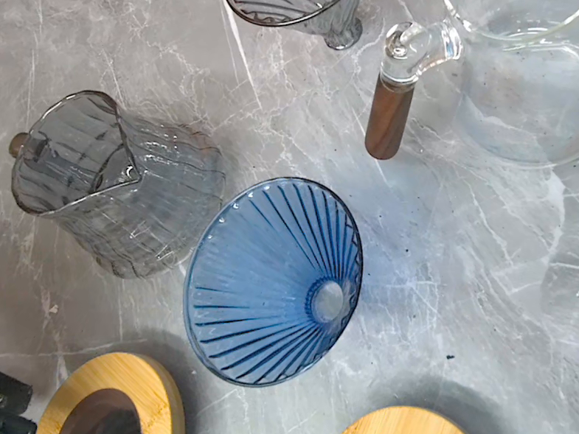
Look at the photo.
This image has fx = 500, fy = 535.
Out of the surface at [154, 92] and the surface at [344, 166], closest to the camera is the surface at [344, 166].
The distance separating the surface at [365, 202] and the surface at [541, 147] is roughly 11.9 centimetres.
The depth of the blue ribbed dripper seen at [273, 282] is 30.7 centimetres.
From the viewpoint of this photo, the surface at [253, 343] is 27.8 centimetres away.
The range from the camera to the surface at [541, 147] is 28.4 centimetres.
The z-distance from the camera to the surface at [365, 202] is 33.2 centimetres.
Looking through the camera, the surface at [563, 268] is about 25.9 centimetres away.
